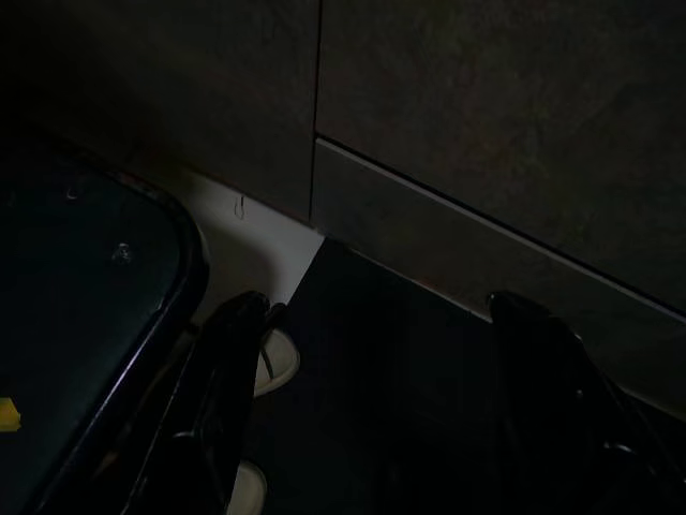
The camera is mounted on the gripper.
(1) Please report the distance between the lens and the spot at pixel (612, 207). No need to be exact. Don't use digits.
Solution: Thirty-three centimetres
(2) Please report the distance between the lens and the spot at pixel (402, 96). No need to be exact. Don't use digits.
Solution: Thirty-three centimetres
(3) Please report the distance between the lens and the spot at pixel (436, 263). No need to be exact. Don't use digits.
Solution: Fifty-eight centimetres
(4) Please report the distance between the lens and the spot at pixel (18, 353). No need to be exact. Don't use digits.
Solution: Thirty-one centimetres
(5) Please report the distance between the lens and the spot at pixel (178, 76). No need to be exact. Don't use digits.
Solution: Forty-six centimetres
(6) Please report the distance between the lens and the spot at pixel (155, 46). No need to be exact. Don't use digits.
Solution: Forty-two centimetres
